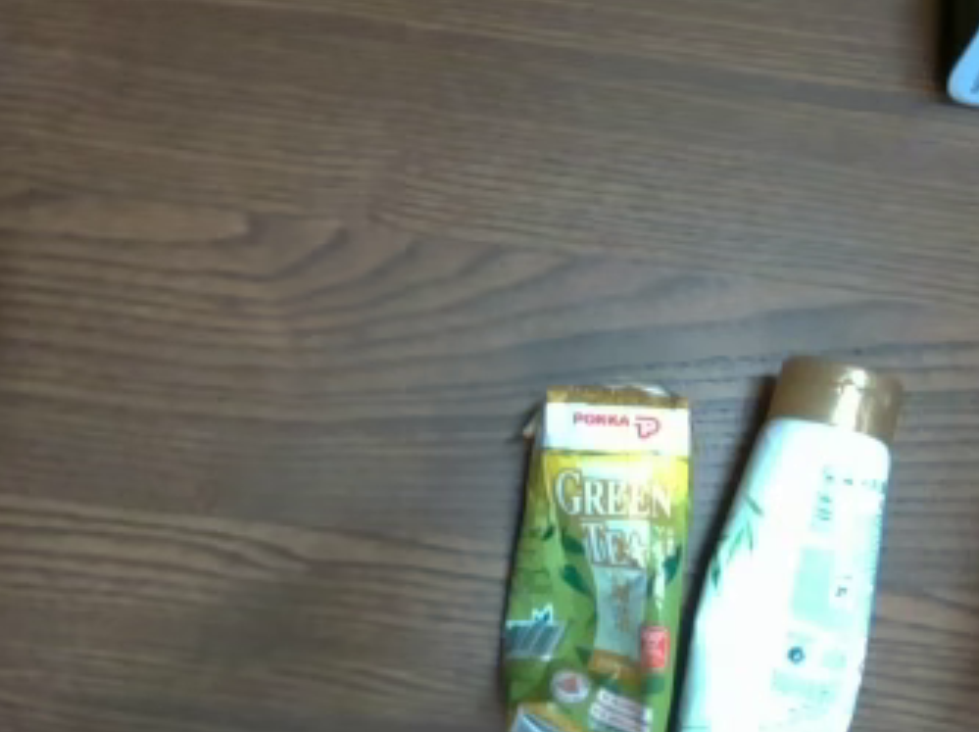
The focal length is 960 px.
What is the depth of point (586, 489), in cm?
34.0
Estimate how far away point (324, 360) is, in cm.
38.0
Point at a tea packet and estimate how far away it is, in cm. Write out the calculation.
Position in the image: (598, 577)
Endpoints: (515, 563), (684, 585)
Size in the image = √((684 - 515)² + (585 - 563)²) = 170 px
Physical size ≈ 6.5 cm
Distance from the camera = focal length × physical size / size in the image = 960 × 6.5 / 170 = 36.7 cm
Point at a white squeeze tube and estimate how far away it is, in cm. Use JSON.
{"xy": [786, 604], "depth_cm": 35.0}
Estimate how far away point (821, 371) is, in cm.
36.5
